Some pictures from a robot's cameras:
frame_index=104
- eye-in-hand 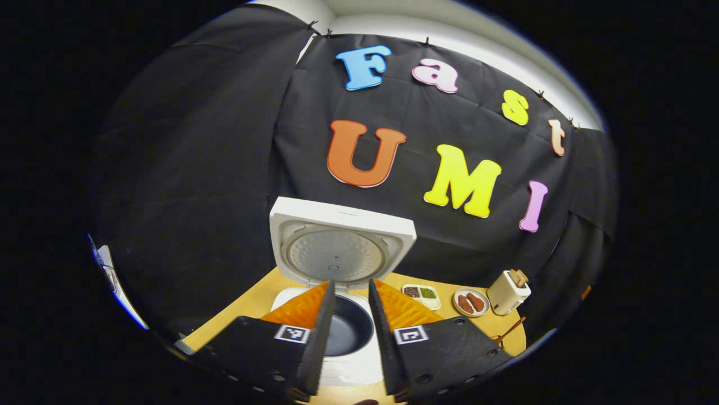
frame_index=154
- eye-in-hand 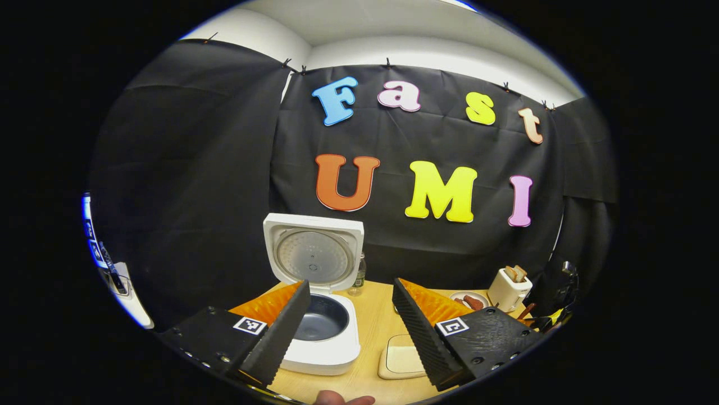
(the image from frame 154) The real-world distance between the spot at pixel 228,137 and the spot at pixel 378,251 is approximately 91.9 centimeters.
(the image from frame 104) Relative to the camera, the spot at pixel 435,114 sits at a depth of 60.4 centimeters.
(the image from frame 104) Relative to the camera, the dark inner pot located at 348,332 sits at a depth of 33.1 centimeters.
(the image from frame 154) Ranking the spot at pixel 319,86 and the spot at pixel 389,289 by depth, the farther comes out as the spot at pixel 319,86.
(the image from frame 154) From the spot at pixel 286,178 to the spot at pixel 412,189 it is 61.5 centimeters.
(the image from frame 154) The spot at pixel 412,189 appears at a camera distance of 77.4 centimeters.
